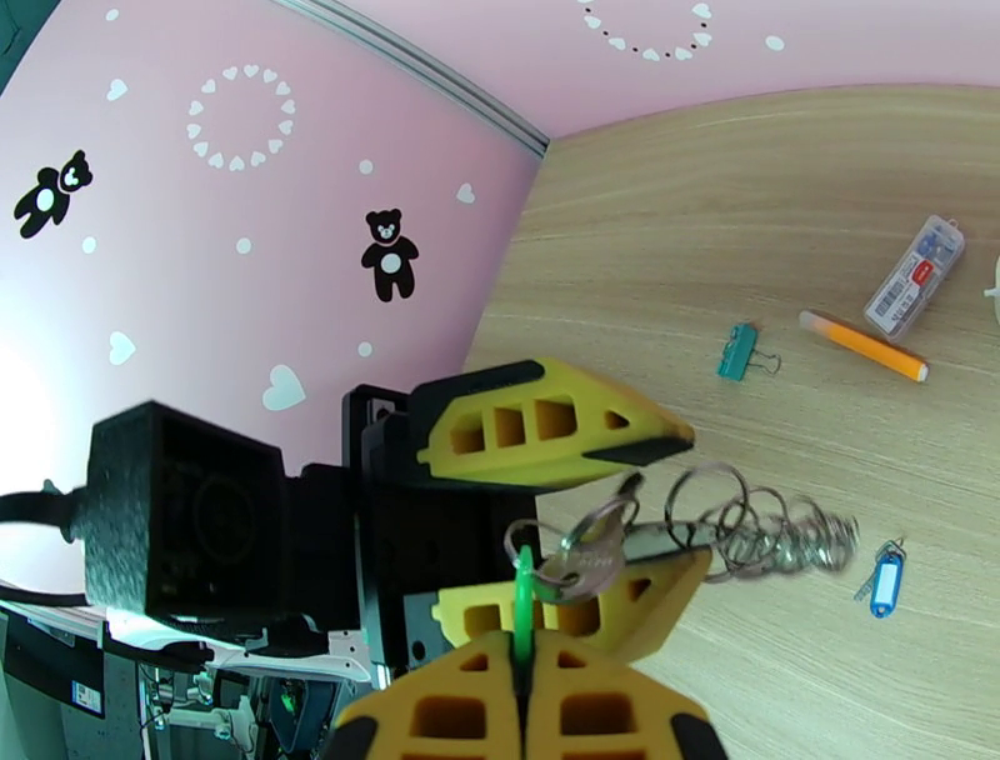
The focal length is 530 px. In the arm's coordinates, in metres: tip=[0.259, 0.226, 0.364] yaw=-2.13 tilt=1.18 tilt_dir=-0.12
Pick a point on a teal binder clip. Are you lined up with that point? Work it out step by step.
Teal binder clip: pixel (741, 349)
Going straight down, the gripper lands at: (857, 614)
Offset right in the image ≈ -0.055 m
Offset up in the image ≈ 0.256 m
Image right, in the arm's axes = (cos(yaw), sin(yaw)) = (cos(-2.13), sin(-2.13)) = (-0.531, -0.848)
Image up, in the arm's axes = (-sin(yaw), cos(yaw)) = (0.848, -0.531)
Move = offset right × image right + offset up × image up = -0.055 × (-0.531, -0.848) + 0.256 × (0.848, -0.531) = (0.246, -0.089) m
Goal = tip + move = (0.259, 0.226) + (0.246, -0.089) = (0.505, 0.137) m
Distance to move = √(0.246² + (-0.089)²) = 0.262 m
Lined up (within 0.02 m)? 0.262 ≥ 0.02, so no
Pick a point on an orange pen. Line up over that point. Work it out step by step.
Orange pen: pixel (838, 334)
Going straight down, the gripper lands at: (857, 614)
Offset right in the image ≈ 0.038 m (measured in the arm's xy plane; from this camera angle, the point appears left of the landing spot)
Offset up in the image ≈ 0.227 m
Image right, in the arm's axes = (cos(yaw), sin(yaw)) = (cos(-2.13), sin(-2.13)) = (-0.531, -0.848)
Image up, in the arm's axes = (-sin(yaw), cos(yaw)) = (0.848, -0.531)
Move = offset right × image right + offset up × image up = 0.038 × (-0.531, -0.848) + 0.227 × (0.848, -0.531) = (0.172, -0.153) m
Goal = tip + move = (0.259, 0.226) + (0.172, -0.153) = (0.431, 0.073) m
Distance to move = √(0.172² + (-0.153)²) = 0.230 m
Already lined up (within 0.02 m)? 0.230 ≥ 0.02, so no
